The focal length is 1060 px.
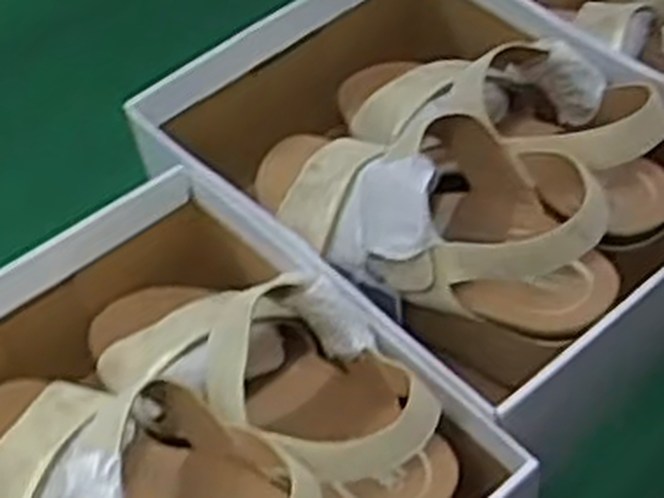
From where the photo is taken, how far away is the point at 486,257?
0.503 m

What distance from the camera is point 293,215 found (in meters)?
0.621

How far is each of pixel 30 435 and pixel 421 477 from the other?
19.5 centimetres

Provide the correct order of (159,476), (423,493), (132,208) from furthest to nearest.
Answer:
(132,208) > (159,476) > (423,493)

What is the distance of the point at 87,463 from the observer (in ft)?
1.424

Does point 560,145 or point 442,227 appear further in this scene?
point 442,227

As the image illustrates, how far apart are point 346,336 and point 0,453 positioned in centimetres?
17.6

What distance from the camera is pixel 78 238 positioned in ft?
1.864

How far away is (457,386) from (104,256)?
224mm

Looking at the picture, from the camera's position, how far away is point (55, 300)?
0.579 meters

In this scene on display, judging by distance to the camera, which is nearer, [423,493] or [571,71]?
[423,493]

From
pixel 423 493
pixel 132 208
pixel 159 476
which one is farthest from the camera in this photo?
pixel 132 208

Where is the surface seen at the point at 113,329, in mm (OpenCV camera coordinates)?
(-122, 45, 598)

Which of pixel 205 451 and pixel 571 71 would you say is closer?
pixel 205 451

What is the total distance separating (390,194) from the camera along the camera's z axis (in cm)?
53.3

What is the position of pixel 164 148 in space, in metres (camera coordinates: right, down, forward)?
(-0.094, -0.056, 0.602)

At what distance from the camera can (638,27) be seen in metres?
0.688

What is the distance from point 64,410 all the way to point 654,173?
13.03 inches

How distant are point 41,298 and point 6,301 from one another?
1.9 centimetres

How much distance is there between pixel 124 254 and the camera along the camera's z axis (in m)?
0.590

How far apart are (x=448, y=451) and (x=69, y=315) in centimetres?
23.7

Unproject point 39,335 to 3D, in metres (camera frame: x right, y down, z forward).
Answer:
(-0.158, 0.047, 0.581)

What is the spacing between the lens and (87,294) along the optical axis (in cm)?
58.9
